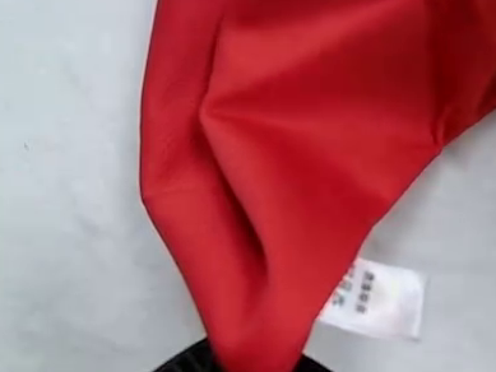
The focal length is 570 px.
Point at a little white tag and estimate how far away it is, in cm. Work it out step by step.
Location: (374, 298)
Opposite edges: (366, 336), (383, 264)
Apparent size = √((383 - 366)² + (336 - 264)²) = 74 px
Physical size ≈ 2.0 cm
Distance = focal length · physical size / apparent size = 570 · 2.0 / 74 = 15.4 cm
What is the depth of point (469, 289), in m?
0.149
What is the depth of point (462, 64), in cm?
13.1
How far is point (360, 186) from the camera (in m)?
0.139
